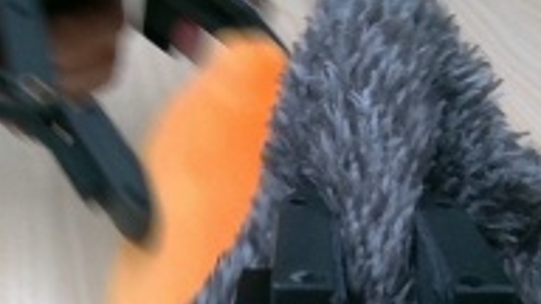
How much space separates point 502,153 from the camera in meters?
0.10

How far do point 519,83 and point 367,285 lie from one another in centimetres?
32.1

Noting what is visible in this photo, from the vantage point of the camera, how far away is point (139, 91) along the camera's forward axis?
0.38 metres

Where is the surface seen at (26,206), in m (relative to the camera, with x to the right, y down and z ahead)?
(-0.122, 0.028, 0.312)

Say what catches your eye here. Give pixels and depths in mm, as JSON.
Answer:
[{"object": "grey fur", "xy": [384, 277], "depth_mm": 84}]

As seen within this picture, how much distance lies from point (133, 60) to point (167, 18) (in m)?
0.20

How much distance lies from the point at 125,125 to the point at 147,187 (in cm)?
21.5

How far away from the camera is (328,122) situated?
9.6cm

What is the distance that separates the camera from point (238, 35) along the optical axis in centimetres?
19.1

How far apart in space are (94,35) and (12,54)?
6.7 cm

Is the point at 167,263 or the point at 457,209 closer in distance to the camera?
the point at 457,209

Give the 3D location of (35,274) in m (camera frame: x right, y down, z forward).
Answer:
(-0.106, 0.056, 0.280)

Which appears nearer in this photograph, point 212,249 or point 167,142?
point 212,249

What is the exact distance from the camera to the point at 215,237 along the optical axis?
0.13 metres

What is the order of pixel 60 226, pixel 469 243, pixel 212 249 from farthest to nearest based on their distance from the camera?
pixel 60 226
pixel 212 249
pixel 469 243

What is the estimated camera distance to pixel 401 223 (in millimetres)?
88

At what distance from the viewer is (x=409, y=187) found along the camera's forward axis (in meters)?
0.09

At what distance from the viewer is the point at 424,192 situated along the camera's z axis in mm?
96
